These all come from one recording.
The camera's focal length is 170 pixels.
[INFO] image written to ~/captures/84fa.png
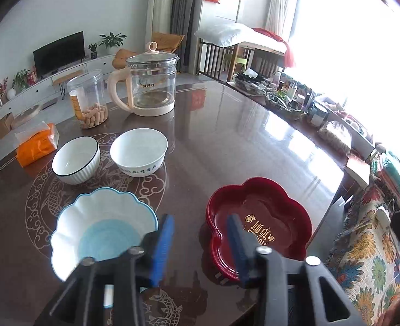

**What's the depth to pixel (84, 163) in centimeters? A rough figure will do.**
Pixel (84, 163) sits 30 cm from the camera.

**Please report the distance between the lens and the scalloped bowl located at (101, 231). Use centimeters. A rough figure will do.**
The scalloped bowl located at (101, 231) sits 22 cm from the camera.

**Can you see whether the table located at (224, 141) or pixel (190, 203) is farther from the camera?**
Of the table located at (224, 141) and pixel (190, 203), the one farther from the camera is the table located at (224, 141).

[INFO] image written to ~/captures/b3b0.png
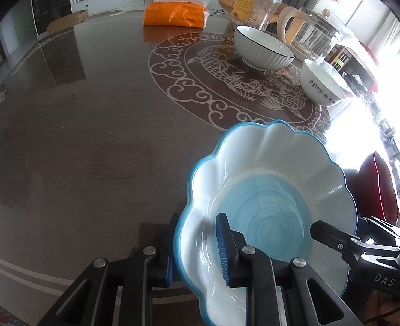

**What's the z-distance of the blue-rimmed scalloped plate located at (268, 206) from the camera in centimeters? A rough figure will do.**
The blue-rimmed scalloped plate located at (268, 206) has a depth from the camera of 14 cm.

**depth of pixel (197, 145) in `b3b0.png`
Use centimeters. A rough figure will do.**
The z-distance from the camera to pixel (197, 145) in `b3b0.png` is 16 cm.

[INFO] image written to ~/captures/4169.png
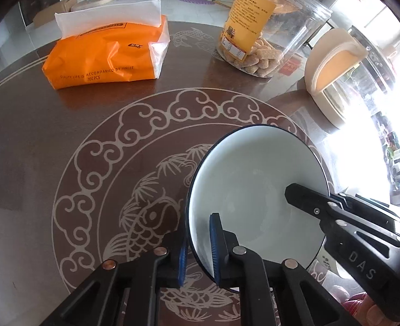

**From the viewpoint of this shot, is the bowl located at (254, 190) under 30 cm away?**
Yes

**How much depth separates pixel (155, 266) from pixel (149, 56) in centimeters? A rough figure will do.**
Pixel (149, 56) is farther from the camera than pixel (155, 266) by 8 cm.

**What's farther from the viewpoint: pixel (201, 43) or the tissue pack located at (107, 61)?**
Depth comparison of pixel (201, 43) and the tissue pack located at (107, 61): the farther is pixel (201, 43).

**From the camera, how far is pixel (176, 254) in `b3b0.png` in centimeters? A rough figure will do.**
Pixel (176, 254) in `b3b0.png` has a depth from the camera of 7 cm.

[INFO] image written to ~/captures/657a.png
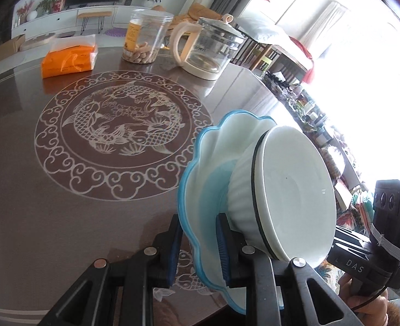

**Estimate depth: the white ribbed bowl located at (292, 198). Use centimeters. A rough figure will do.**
The depth of the white ribbed bowl located at (292, 198) is 13 cm.

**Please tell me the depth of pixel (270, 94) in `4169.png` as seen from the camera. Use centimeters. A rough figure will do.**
Pixel (270, 94) in `4169.png` has a depth from the camera of 21 cm.

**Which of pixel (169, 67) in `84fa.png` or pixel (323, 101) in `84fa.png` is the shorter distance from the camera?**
Looking at pixel (169, 67) in `84fa.png` and pixel (323, 101) in `84fa.png`, what sits nearer the lens is pixel (169, 67) in `84fa.png`.

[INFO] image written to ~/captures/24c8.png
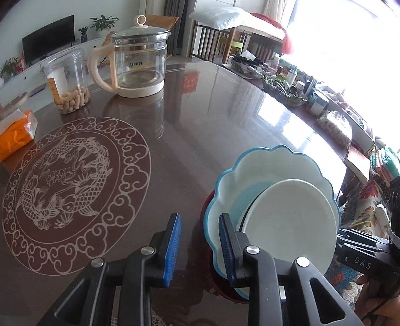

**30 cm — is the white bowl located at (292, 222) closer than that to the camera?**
Yes

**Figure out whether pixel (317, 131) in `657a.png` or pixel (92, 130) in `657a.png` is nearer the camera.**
Out of pixel (92, 130) in `657a.png` and pixel (317, 131) in `657a.png`, closest to the camera is pixel (92, 130) in `657a.png`.

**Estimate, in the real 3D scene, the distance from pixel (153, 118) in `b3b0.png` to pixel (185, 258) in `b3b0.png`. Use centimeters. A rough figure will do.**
The segment joining pixel (153, 118) in `b3b0.png` and pixel (185, 258) in `b3b0.png` has a length of 14 cm.

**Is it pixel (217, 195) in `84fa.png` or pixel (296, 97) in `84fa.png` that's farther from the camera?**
Of pixel (217, 195) in `84fa.png` and pixel (296, 97) in `84fa.png`, the one farther from the camera is pixel (296, 97) in `84fa.png`.

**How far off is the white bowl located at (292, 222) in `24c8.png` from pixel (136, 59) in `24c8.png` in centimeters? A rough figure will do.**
Measured in 3D, the distance from pixel (136, 59) in `24c8.png` to the white bowl located at (292, 222) in `24c8.png` is 43 cm.

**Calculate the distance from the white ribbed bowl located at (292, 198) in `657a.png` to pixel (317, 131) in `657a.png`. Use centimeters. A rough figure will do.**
From the white ribbed bowl located at (292, 198) in `657a.png` to pixel (317, 131) in `657a.png` it is 98 cm.

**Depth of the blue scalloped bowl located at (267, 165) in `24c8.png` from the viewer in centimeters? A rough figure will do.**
The depth of the blue scalloped bowl located at (267, 165) in `24c8.png` is 18 cm.

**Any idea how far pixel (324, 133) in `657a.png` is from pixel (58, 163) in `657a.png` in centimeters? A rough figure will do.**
The actual distance between pixel (324, 133) in `657a.png` and pixel (58, 163) in `657a.png` is close to 113 cm.

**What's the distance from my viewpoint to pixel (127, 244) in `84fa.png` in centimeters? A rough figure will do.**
The camera sees pixel (127, 244) in `84fa.png` at a depth of 21 cm.

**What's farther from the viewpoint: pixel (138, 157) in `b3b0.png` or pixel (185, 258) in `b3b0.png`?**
Of pixel (138, 157) in `b3b0.png` and pixel (185, 258) in `b3b0.png`, the more distant from the viewpoint is pixel (138, 157) in `b3b0.png`.

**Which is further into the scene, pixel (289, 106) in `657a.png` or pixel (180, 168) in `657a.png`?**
Of the two, pixel (289, 106) in `657a.png` and pixel (180, 168) in `657a.png`, the farther is pixel (289, 106) in `657a.png`.

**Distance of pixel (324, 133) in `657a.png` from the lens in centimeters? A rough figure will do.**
Measured from the camera, pixel (324, 133) in `657a.png` is 78 cm away.

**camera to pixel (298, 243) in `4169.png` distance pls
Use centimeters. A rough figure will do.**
The depth at pixel (298, 243) in `4169.png` is 11 cm.

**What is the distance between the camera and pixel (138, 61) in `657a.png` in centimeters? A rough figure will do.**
Measured from the camera, pixel (138, 61) in `657a.png` is 38 cm away.

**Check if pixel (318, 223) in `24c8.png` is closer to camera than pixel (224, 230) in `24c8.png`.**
No

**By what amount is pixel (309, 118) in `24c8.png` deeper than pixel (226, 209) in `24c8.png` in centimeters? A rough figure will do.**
From the camera, pixel (309, 118) in `24c8.png` is more distant than pixel (226, 209) in `24c8.png` by 51 cm.

